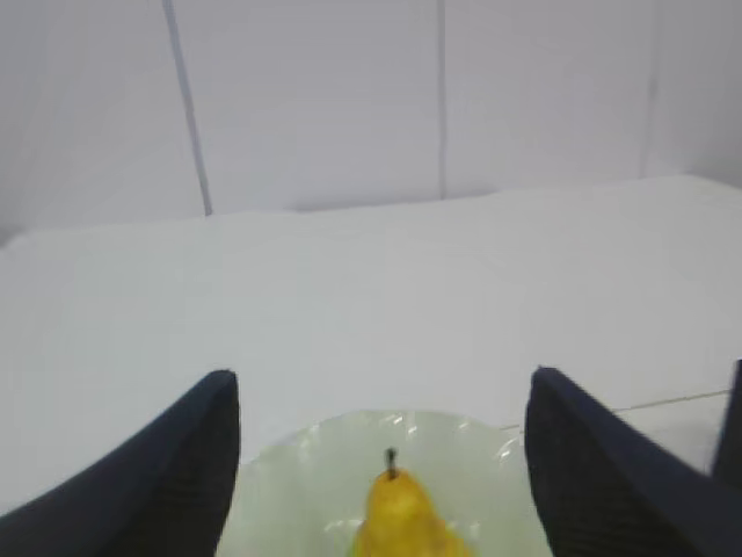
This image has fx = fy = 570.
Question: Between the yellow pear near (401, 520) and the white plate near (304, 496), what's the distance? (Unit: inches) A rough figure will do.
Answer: 3

